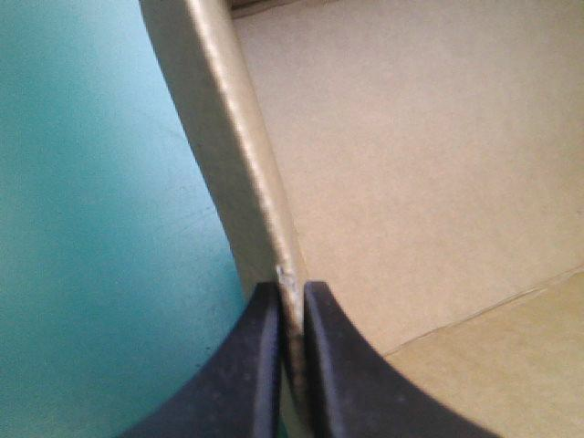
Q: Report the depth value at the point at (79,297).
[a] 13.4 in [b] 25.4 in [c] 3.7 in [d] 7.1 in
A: [a]
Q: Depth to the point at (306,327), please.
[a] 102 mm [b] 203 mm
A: [a]
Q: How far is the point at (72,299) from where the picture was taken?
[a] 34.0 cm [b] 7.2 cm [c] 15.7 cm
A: [a]
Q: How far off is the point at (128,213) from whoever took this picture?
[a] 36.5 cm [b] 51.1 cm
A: [a]
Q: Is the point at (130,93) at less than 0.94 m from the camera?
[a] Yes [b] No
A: [a]
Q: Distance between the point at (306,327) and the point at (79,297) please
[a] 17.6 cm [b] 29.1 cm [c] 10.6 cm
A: [b]
